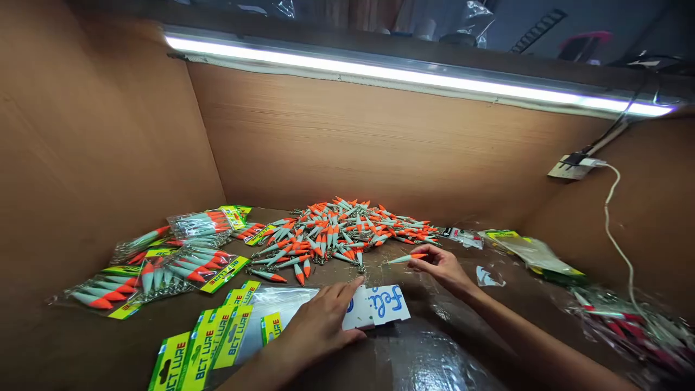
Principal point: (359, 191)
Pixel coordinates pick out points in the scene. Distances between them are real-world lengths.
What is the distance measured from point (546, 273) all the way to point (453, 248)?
0.767 feet

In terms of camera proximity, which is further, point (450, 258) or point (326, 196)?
point (326, 196)

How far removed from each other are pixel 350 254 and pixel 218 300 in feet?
0.958

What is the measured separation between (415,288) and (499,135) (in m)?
0.592

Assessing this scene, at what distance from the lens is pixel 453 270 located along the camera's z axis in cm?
32.3

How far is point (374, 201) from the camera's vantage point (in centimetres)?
66.2

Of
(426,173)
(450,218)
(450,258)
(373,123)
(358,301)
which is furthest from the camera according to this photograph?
(450,218)

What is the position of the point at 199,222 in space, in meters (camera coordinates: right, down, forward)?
(-0.398, 0.104, 0.429)

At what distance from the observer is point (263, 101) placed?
50.1 cm

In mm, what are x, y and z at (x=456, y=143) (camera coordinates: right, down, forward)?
(292, -193, 512)

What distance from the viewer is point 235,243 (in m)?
0.476

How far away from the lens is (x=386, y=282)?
0.415 metres

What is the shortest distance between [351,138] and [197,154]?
1.453 feet

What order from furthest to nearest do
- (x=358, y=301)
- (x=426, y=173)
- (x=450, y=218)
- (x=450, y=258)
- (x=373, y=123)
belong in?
1. (x=450, y=218)
2. (x=426, y=173)
3. (x=373, y=123)
4. (x=450, y=258)
5. (x=358, y=301)

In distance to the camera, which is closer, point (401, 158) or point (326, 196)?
point (401, 158)

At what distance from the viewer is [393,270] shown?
45.5cm

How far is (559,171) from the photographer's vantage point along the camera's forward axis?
20.58 inches

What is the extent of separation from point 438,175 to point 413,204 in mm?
165

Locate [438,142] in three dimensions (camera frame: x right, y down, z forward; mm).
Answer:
(237, -197, 513)

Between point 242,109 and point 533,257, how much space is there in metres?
1.082

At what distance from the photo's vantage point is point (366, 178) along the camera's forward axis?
0.609 meters

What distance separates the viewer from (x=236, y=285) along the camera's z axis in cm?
35.8
